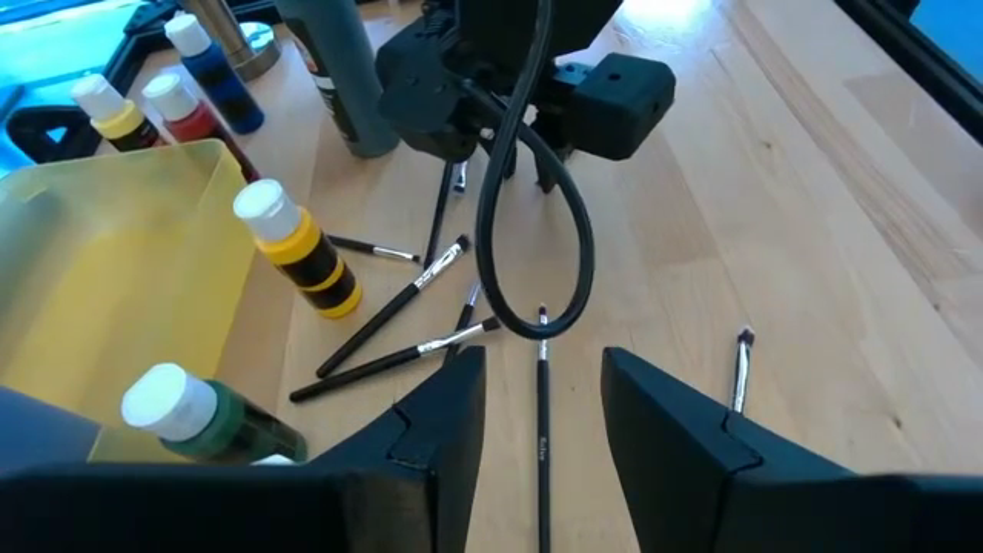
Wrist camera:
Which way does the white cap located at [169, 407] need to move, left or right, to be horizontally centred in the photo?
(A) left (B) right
B

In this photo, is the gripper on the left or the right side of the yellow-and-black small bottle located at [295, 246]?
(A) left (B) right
B

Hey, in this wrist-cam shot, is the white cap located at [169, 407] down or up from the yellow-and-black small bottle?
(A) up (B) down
B

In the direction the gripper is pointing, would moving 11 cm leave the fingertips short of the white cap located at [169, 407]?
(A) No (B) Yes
A

